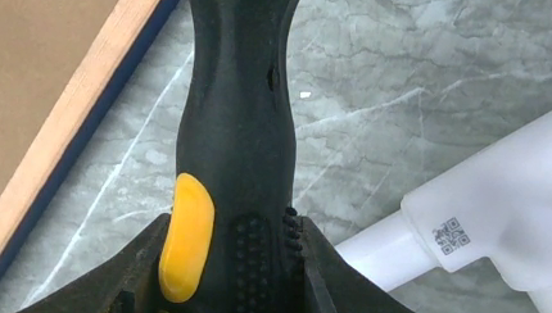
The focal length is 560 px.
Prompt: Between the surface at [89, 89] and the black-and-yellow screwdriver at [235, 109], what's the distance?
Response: 16.3 cm

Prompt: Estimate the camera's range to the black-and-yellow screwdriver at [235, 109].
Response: 9.9 cm

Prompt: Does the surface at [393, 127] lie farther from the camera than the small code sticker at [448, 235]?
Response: Yes

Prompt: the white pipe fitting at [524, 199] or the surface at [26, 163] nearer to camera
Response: The white pipe fitting at [524, 199]

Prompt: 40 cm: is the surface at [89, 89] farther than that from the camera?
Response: No

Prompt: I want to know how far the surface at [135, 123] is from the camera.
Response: 25.2 cm

